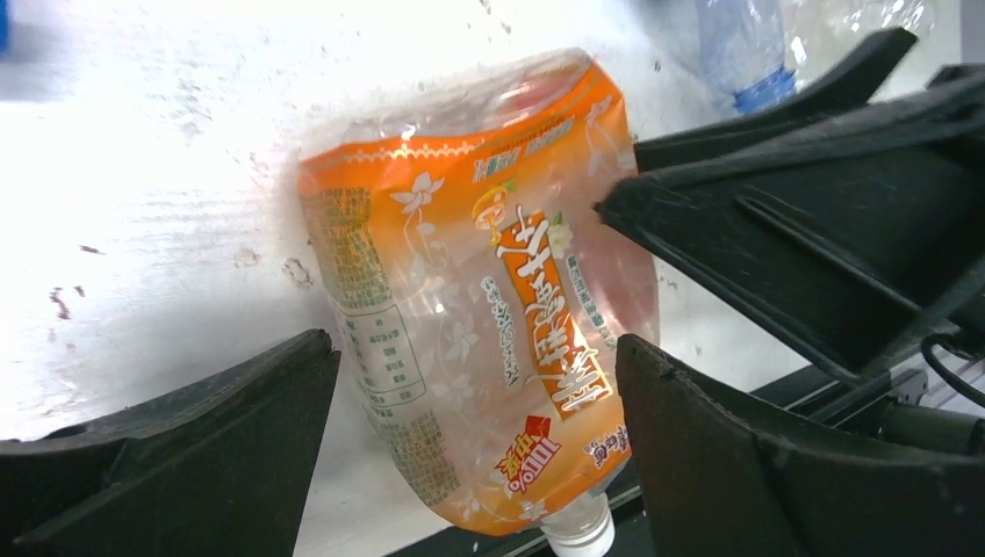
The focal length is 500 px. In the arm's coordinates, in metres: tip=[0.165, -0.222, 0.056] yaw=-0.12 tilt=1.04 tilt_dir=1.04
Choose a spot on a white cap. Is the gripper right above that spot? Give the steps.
White cap: pixel (599, 534)
Where the gripper would land: (471, 341)
Offset right in the picture ~ 0.079 m
Offset up in the picture ~ -0.086 m
Picture right, in the arm's axes = (cos(yaw), sin(yaw)) = (cos(-0.12), sin(-0.12)) = (0.993, -0.120)
Picture up, in the arm's axes = (-sin(yaw), cos(yaw)) = (0.120, 0.993)
Move = offset right * picture right + offset up * picture up = 0.079 * (0.993, -0.120) + (-0.086) * (0.120, 0.993) = (0.068, -0.095) m
New position = tip + move = (0.165, -0.222) + (0.068, -0.095) = (0.233, -0.317) m
Length of the move = sqrt(0.068**2 + (-0.095)**2) = 0.117 m
Lined up (within 0.02 m)? 0.117 >= 0.02, so no
